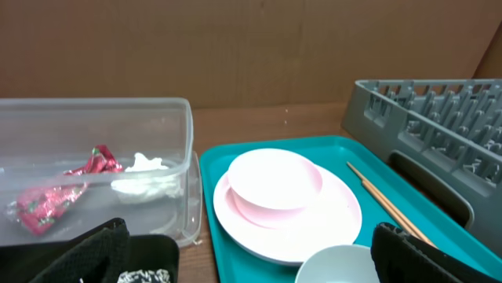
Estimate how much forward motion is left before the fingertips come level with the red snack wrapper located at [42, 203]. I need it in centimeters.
10.6

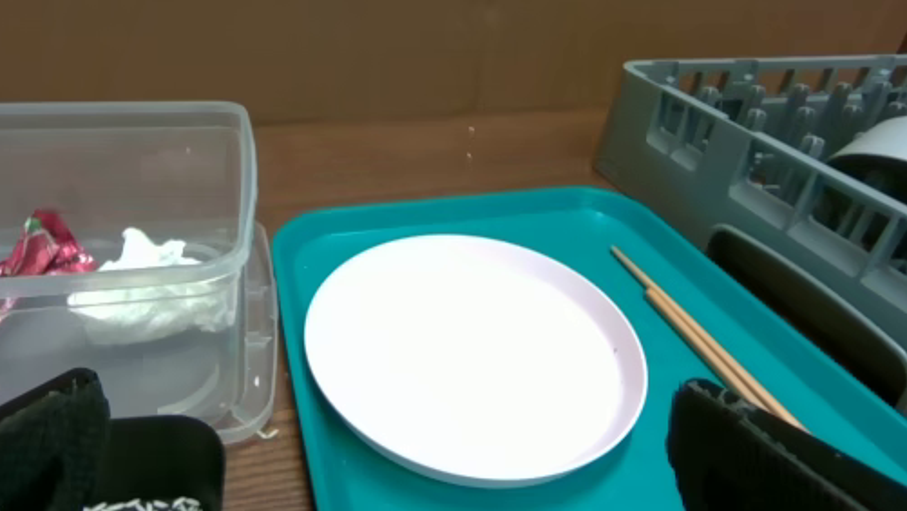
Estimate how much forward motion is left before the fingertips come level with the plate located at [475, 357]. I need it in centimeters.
18.8

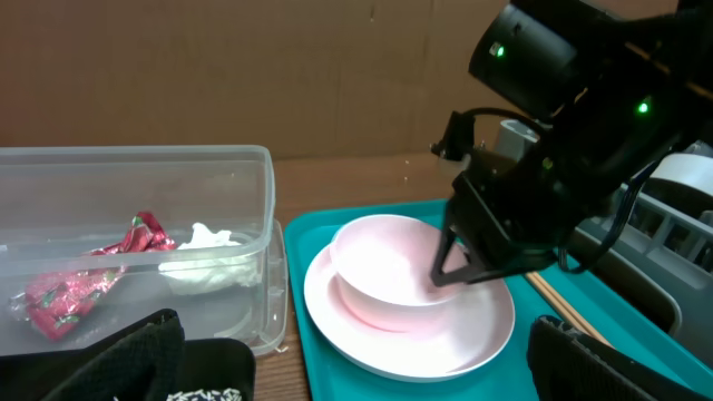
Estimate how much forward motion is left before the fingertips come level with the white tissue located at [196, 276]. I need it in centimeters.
11.9

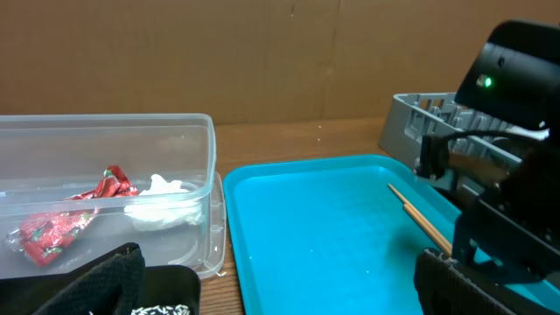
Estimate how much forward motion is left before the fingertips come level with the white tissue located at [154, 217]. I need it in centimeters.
12.7

